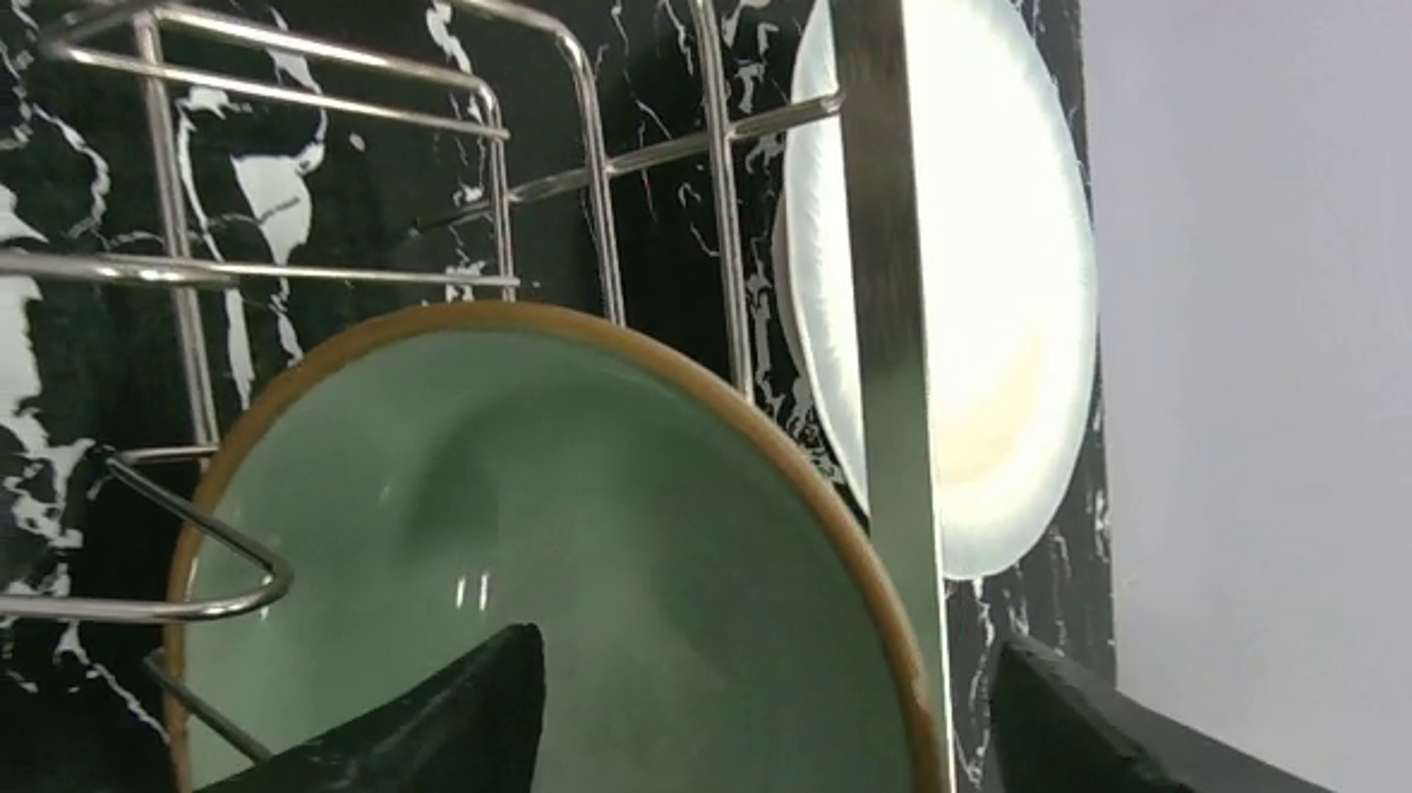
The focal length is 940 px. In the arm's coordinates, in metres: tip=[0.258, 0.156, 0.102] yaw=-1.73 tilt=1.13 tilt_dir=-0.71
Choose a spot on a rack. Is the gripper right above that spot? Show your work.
Rack: pixel (871, 104)
Spot straight below the gripper: (449, 624)
Error right in the image: about 0.000 m
Error up in the image: about 0.081 m
Image right, in the arm's axes = (cos(yaw), sin(yaw)) = (cos(-1.73), sin(-1.73)) = (-0.159, -0.987)
Image up, in the arm's axes = (-sin(yaw), cos(yaw)) = (0.987, -0.159)
Move = error right * image right + error up * image up = 0.000 * (-0.159, -0.987) + 0.081 * (0.987, -0.159) = (0.080, -0.013) m
Target = tip + move = (0.258, 0.156) + (0.080, -0.013) = (0.338, 0.143) m
Distance to move = sqrt(0.080^2 + (-0.013)^2) = 0.081 m
Lined up (within 0.02 m)? 0.081 >= 0.02, so no
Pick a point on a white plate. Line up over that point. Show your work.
White plate: pixel (1010, 267)
Spot straight below the gripper: (449, 624)
Error right in the image: about 0.234 m
Error up in the image: about 0.130 m
Image right, in the arm's axes = (cos(yaw), sin(yaw)) = (cos(-1.73), sin(-1.73)) = (-0.159, -0.987)
Image up, in the arm's axes = (-sin(yaw), cos(yaw)) = (0.987, -0.159)
Move = error right * image right + error up * image up = 0.234 * (-0.159, -0.987) + 0.130 * (0.987, -0.159) = (0.091, -0.252) m
Target = tip + move = (0.258, 0.156) + (0.091, -0.252) = (0.349, -0.096) m
Distance to move = sqrt(0.091^2 + (-0.252)^2) = 0.268 m
Lined up to begin with (within 0.02 m)? 0.268 >= 0.02, so no
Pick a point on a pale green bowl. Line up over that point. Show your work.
Pale green bowl: pixel (466, 470)
Spot straight below the gripper: (449, 624)
Error right in the image: about -0.031 m
Error up in the image: about 0.029 m
Image right, in the arm's axes = (cos(yaw), sin(yaw)) = (cos(-1.73), sin(-1.73)) = (-0.159, -0.987)
Image up, in the arm's axes = (-sin(yaw), cos(yaw)) = (0.987, -0.159)
Move = error right * image right + error up * image up = -0.031 * (-0.159, -0.987) + 0.029 * (0.987, -0.159) = (0.034, 0.026) m
Target = tip + move = (0.258, 0.156) + (0.034, 0.026) = (0.292, 0.182) m
Distance to move = sqrt(0.034^2 + 0.026^2) = 0.043 m
Lined up to begin with (within 0.02 m)? 0.043 >= 0.02, so no
